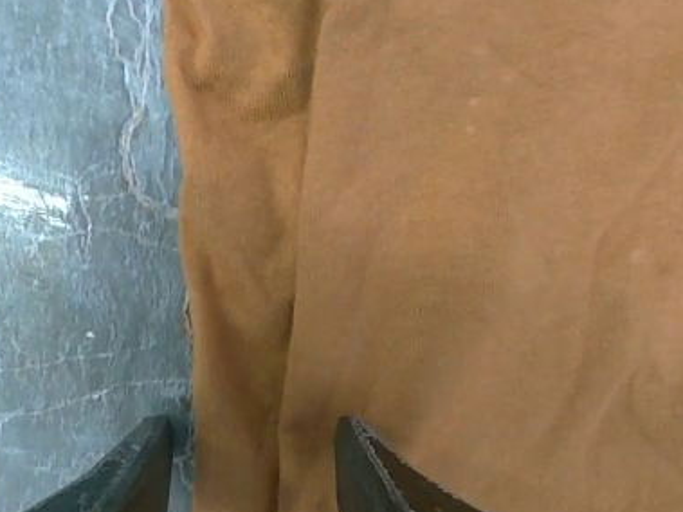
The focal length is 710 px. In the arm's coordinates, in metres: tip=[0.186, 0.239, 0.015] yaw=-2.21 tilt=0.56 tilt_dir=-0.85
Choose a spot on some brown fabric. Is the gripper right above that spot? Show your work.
Brown fabric: pixel (530, 238)
Spot straight below the gripper: (252, 437)
Error right in the image ≈ 0.055 m
Error up in the image ≈ 0.041 m
Image right, in the arm's axes = (cos(yaw), sin(yaw)) = (cos(-2.21), sin(-2.21)) = (-0.597, -0.803)
Image up, in the arm's axes = (-sin(yaw), cos(yaw)) = (0.803, -0.597)
Move = error right × image right + error up × image up = 0.055 × (-0.597, -0.803) + 0.041 × (0.803, -0.597) = (0.000, -0.069) m
Target = tip + move = (0.186, 0.239) + (0.000, -0.069) = (0.186, 0.170) m
Length of the move = √(0.000² + (-0.069)²) = 0.069 m
Lined up (within 0.02 m)? 0.069 ≥ 0.02, so no
